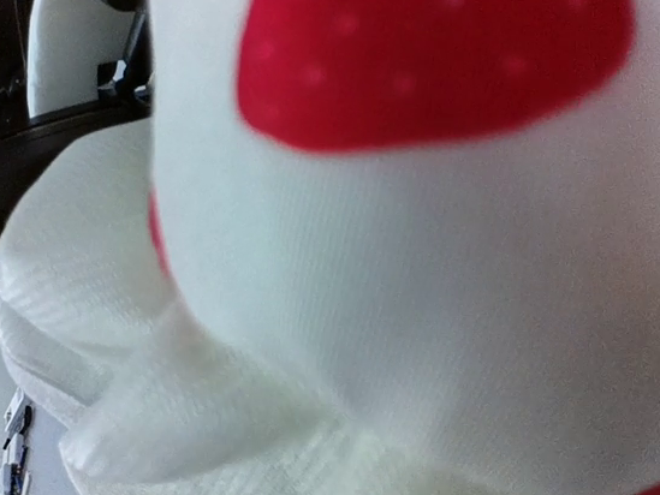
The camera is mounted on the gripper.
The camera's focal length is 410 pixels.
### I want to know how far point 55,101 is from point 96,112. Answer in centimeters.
Roughly 1.2 cm.

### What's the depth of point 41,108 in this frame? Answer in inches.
Its depth is about 3.0 in.

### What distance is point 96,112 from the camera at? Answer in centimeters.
The camera is 7.9 cm from point 96,112.

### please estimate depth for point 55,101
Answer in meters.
About 0.078 m.

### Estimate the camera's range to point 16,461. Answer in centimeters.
Around 46.1 cm.

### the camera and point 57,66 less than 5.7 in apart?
yep

